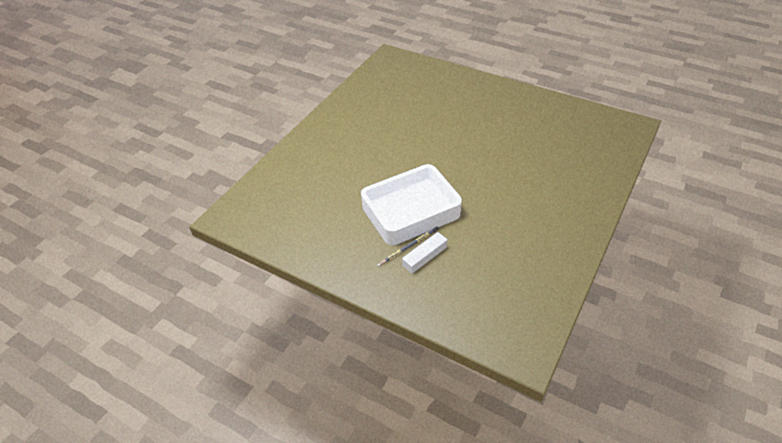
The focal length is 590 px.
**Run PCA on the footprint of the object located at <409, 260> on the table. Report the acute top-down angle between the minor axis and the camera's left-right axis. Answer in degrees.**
Around 50 degrees.

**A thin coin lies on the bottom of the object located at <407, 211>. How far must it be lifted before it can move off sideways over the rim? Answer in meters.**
Around 0.032 metres.

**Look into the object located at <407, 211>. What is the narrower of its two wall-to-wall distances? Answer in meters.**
Around 0.112 metres.

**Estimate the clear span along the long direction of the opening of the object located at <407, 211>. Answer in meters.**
Around 0.146 metres.

